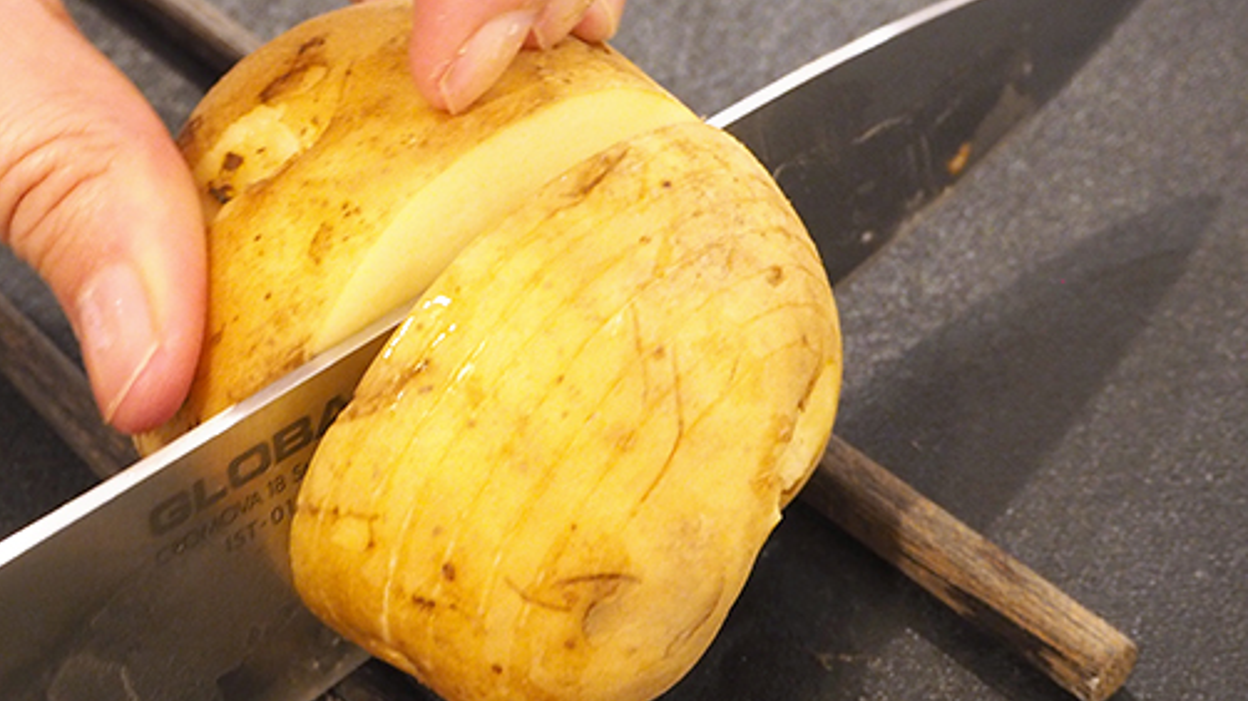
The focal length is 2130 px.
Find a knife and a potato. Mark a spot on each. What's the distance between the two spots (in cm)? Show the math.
Knife: pixel (200, 520), depth ≈ 24.4 cm
Potato: pixel (518, 361), depth ≈ 23.4 cm
Offset across the image ≈ 4.0 cm
Depth offset = 24.4 − 23.4 = 1.0 cm
Distance = √(offset across the image² + depth offset²) = √(4.0² + 1.0²) = 4.1 cm
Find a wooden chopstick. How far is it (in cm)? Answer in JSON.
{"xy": [839, 476], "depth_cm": 29.1}
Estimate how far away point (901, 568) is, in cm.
28.9
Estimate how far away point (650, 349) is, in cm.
23.5
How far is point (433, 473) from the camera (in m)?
0.235
